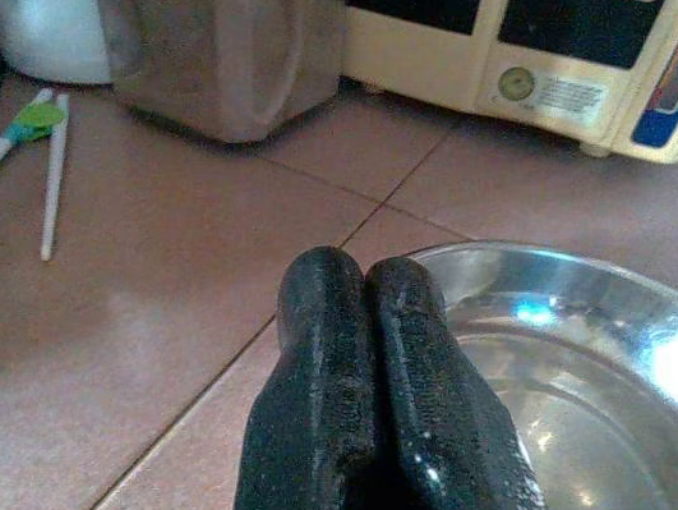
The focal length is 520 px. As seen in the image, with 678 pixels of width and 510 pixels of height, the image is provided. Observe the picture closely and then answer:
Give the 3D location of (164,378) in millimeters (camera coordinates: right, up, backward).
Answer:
(-63, -44, -181)

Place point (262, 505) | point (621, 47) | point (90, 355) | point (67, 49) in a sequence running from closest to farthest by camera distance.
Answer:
point (262, 505), point (90, 355), point (621, 47), point (67, 49)

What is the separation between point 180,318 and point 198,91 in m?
0.14

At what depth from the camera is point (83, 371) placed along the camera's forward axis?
0.18 m

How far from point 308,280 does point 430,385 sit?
1.22 inches

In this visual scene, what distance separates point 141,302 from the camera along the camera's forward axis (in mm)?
208

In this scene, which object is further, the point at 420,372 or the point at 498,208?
the point at 498,208

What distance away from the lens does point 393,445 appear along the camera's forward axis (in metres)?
0.06

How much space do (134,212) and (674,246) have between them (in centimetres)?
28.2

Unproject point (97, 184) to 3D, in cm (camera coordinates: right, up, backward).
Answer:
(-12.6, 3.7, -26.4)

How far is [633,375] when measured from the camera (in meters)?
0.20

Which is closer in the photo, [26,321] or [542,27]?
[26,321]

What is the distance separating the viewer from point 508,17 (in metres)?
0.28

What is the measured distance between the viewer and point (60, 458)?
155mm

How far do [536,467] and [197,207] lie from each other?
0.19 meters

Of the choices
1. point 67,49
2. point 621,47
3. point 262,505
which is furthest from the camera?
point 67,49

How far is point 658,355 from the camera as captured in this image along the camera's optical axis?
0.652ft

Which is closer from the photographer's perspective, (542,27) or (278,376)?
(278,376)

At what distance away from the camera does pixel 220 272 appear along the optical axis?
22.6 cm

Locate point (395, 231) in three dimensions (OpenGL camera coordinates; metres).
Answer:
(0.028, 0.012, -0.259)

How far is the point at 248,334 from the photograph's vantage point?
7.90 inches

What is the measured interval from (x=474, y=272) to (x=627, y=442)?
0.08 m

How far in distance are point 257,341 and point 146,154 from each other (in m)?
0.15
